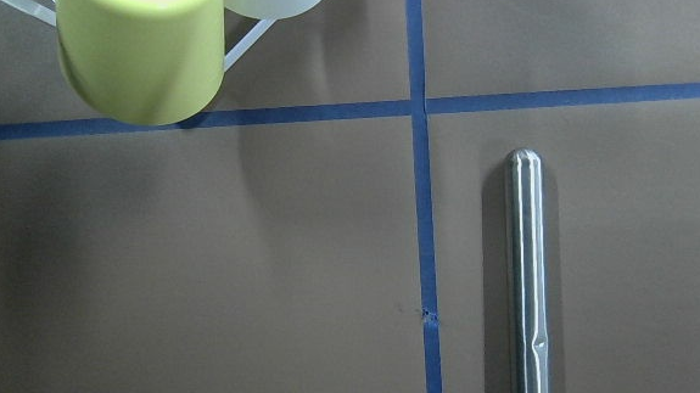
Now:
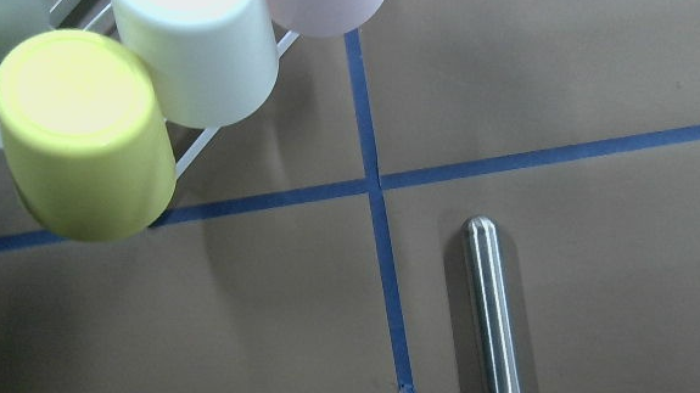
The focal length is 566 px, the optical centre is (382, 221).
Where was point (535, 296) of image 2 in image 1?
[570, 237]
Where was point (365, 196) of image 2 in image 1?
[409, 118]
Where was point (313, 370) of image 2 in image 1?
[338, 289]
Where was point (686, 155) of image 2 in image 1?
out of view
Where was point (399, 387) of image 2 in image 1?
[423, 314]
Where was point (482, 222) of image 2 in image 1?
[528, 154]
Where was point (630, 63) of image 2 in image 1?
[696, 7]
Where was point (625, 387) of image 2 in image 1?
[649, 336]
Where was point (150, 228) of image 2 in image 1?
[185, 128]
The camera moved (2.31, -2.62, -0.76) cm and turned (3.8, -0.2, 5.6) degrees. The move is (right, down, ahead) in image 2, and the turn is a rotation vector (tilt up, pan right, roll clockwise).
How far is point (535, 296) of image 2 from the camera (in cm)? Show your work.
In image 1: (570, 237)
Lens distortion: small
Corrected for the turn = (570, 237) rotated by (-3.8, 0.2, -5.6) degrees = (575, 256)
Disparity in x = 575 - 535 = 40 px
Pixels from centre = 575 - 382 = 193 px
Depth = (focal length * move right - pixels from centre * move ahead) / disparity = (566 * 2.31 - 193 * (-0.76)) / 40 = (1307.46 - (-146.68)) / 40 = 1454.14 / 40 = 36.4 cm
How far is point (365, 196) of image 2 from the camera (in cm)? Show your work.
In image 1: (409, 118)
Lens distortion: small
Corrected for the turn = (409, 118) rotated by (-3.8, 0.2, -5.6) degrees = (402, 154)
Disparity in y = 154 - 196 = -42 px
Pixels from centre = 154 - 221 = -67 px
Depth = (focal length * move down - pixels from centre * move ahead) / disparity = (566 * (-2.62) - (-67) * (-0.76)) / (-42) = (-1482.92 - 50.92) / (-42) = -1533.84 / (-42) = 36.5 cm
